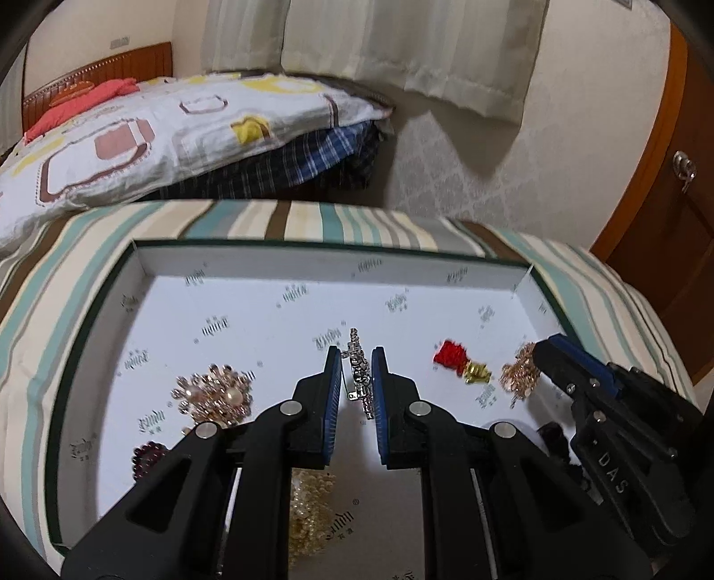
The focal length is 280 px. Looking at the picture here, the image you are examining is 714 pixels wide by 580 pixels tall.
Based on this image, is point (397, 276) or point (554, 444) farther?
point (397, 276)

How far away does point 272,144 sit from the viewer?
1.679 ft

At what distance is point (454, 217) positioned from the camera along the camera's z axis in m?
0.809

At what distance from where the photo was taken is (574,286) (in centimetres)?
25.7

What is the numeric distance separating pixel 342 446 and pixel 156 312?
14.7cm

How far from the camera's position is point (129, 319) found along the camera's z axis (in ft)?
0.464

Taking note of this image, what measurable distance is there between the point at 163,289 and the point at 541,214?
0.824 meters

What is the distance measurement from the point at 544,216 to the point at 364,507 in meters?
0.791

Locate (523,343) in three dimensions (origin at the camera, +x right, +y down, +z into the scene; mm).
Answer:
(136, 45, 191)

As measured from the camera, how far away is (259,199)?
1.955ft

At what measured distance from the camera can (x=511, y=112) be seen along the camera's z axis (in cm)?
49.4

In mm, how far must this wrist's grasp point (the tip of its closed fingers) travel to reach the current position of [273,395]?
51

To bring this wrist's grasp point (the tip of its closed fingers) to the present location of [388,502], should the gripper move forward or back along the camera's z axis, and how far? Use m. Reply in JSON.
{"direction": "back", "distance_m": 0.026}

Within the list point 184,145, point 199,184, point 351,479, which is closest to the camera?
point 351,479

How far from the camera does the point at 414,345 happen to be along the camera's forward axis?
175 mm

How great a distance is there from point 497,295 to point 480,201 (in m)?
0.613

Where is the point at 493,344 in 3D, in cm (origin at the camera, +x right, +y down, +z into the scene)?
(10.3, 4.2, 18.6)

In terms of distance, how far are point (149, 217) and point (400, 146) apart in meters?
0.762

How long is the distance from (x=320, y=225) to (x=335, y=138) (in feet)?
1.585

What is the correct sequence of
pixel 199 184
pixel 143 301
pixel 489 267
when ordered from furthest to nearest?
pixel 199 184 > pixel 489 267 > pixel 143 301

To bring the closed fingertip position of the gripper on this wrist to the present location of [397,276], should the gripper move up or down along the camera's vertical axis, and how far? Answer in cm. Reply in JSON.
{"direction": "up", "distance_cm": 4.3}

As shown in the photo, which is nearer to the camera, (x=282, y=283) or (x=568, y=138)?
(x=282, y=283)

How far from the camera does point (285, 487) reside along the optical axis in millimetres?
47

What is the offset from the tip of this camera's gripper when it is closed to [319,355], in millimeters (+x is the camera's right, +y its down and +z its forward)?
(-22, 5, 28)

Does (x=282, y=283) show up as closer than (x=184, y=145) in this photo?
Yes

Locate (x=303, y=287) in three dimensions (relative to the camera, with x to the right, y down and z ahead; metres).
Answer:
(-0.037, -0.001, 0.191)

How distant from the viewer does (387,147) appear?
2.682ft
